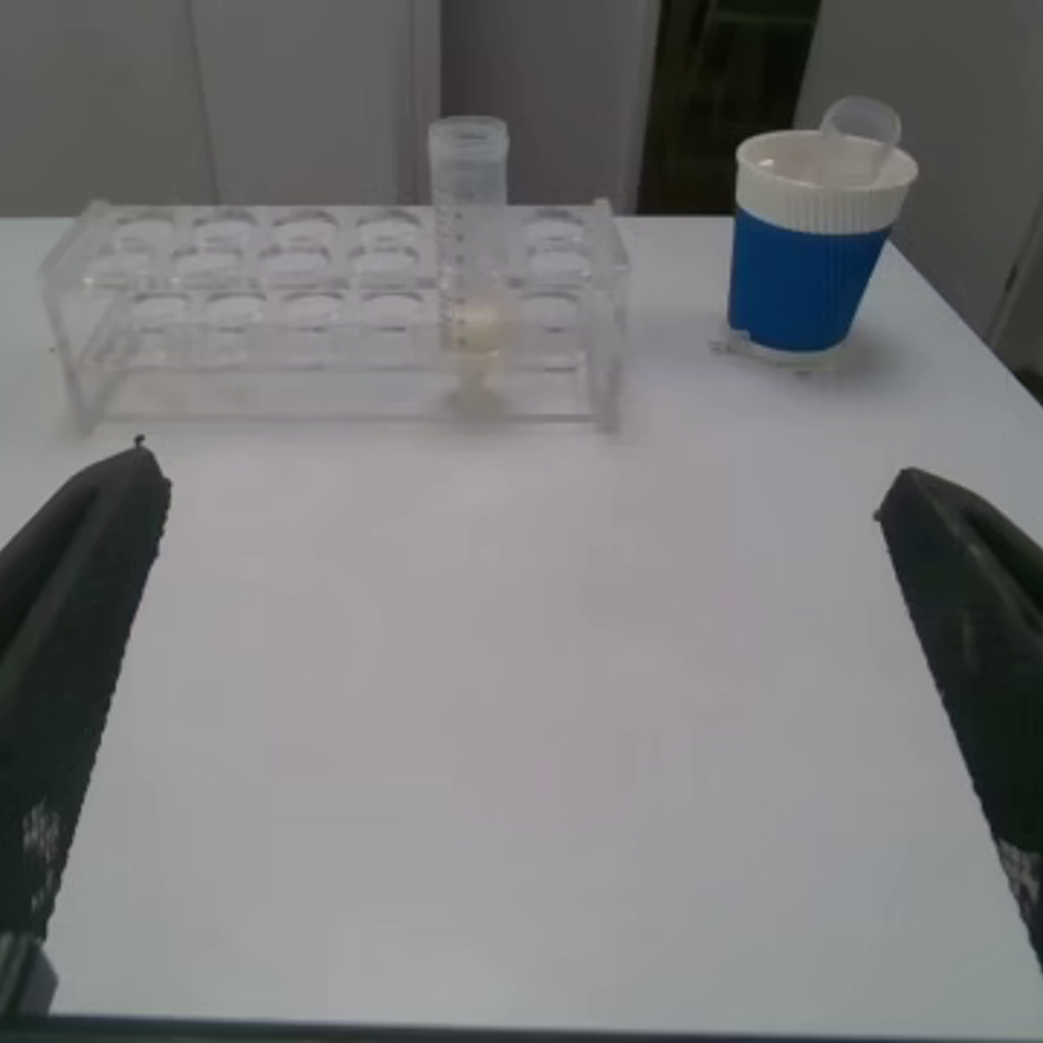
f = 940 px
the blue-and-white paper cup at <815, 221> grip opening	6.3 centimeters
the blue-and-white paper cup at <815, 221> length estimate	10.2 centimeters
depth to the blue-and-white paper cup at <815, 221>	40.6 centimeters
